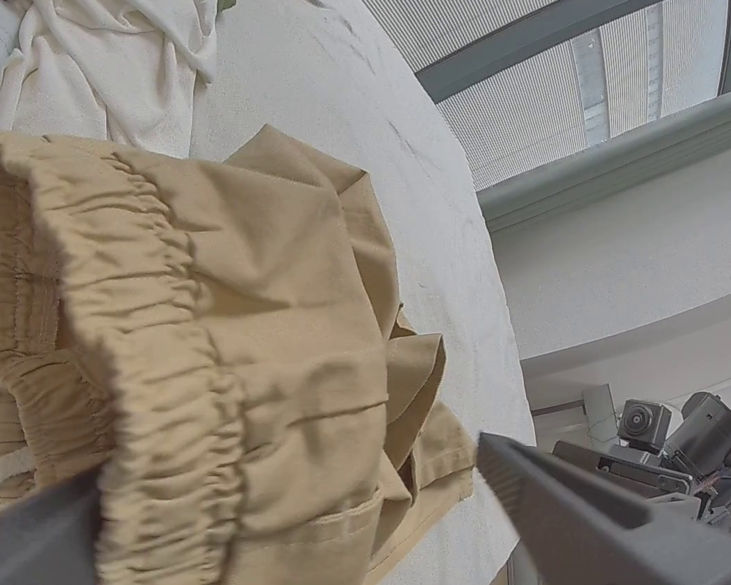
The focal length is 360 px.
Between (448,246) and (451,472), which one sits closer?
(451,472)

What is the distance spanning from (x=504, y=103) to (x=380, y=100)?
1.147m

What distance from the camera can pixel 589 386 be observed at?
2187 millimetres

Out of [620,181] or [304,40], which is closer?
[304,40]

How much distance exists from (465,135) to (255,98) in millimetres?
1567

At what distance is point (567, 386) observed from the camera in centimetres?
225.3

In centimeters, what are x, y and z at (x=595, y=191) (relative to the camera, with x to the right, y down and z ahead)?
(130.6, -53.6, 180.8)

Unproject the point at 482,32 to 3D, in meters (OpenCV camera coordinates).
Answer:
(0.507, -1.036, 1.220)

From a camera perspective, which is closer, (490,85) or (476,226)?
(476,226)

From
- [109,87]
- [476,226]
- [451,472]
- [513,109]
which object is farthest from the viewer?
[513,109]

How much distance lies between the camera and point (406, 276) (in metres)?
0.450

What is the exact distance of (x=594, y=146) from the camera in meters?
1.634

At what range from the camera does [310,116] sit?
1.159ft

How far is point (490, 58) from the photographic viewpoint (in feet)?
4.023

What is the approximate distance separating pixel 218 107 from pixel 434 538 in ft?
1.481

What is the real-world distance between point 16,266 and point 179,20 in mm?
168

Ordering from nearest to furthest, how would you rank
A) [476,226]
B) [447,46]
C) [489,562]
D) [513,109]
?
[489,562] < [476,226] < [447,46] < [513,109]

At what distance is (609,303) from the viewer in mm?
1776

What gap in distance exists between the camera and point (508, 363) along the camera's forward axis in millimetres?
943

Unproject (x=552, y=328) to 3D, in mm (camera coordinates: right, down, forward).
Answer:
(1039, 212, 1913)

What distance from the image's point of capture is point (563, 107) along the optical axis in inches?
57.82

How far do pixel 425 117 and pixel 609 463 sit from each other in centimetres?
101.6

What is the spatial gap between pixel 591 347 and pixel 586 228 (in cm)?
66.3
